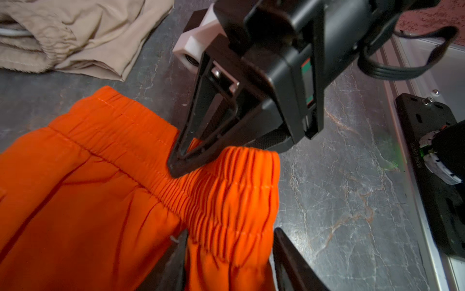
(1) How far forward must the end effector still travel before its fingertips draw level with the waistband at pixel (213, 181) in millimetres? A rough figure will do.
Solution: 8 millimetres
(2) Shift the hand to face the waistband at pixel (213, 181): how much over and up or down in millimetres? A rough figure will do.
Solution: 8 millimetres left, 32 millimetres up
